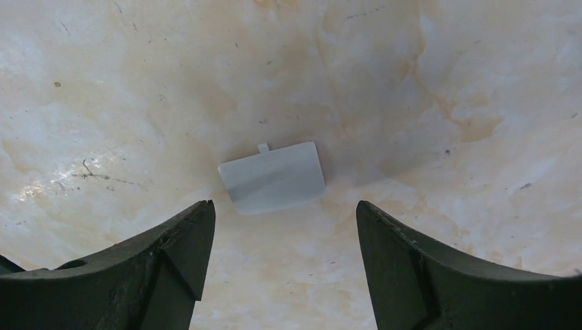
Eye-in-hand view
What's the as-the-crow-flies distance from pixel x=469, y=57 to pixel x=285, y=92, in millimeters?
79
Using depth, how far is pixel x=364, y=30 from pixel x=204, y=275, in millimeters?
123
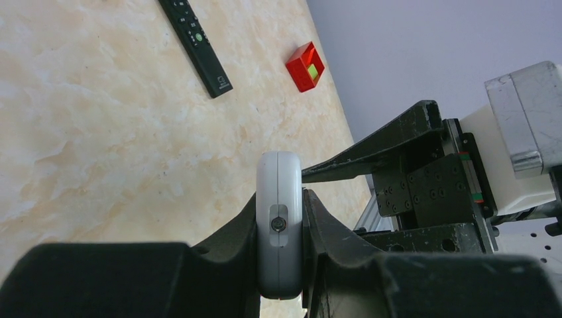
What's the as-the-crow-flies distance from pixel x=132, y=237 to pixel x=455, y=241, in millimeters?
237
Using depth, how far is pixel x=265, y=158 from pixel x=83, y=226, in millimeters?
185
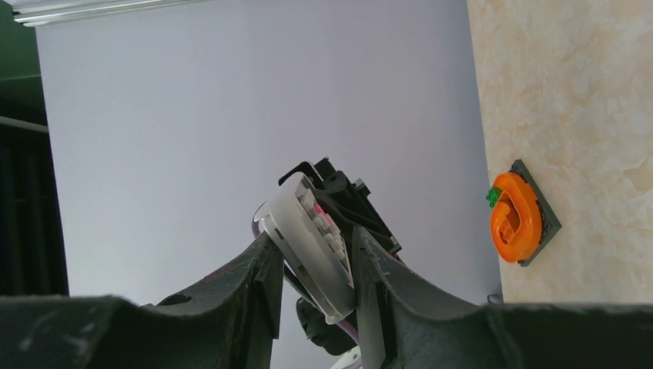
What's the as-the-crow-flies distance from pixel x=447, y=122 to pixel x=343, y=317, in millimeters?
654
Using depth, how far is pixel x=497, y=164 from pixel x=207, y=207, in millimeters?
587
